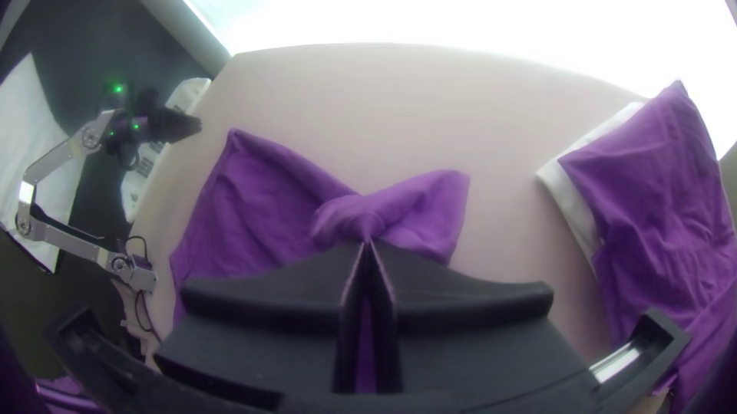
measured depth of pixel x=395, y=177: 33 cm
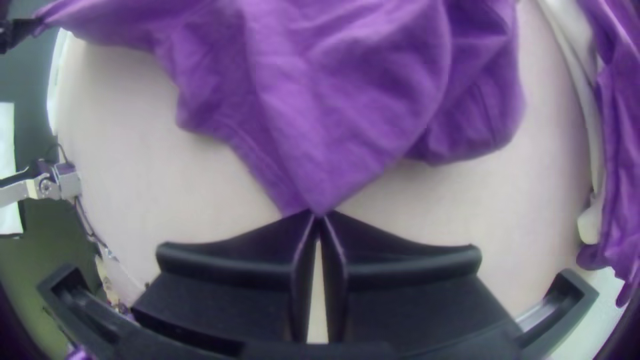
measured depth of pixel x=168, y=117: 18 cm
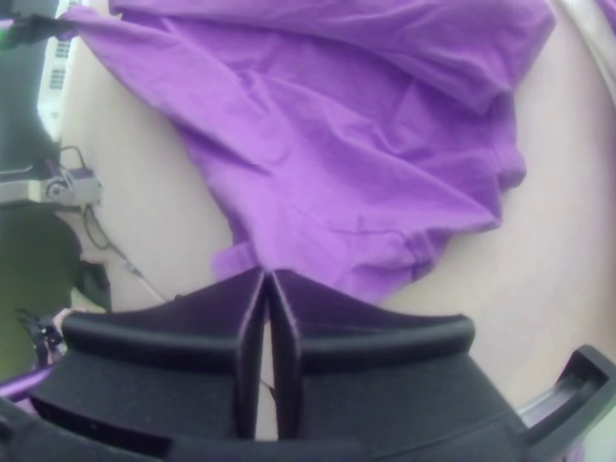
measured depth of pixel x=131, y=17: 28 cm
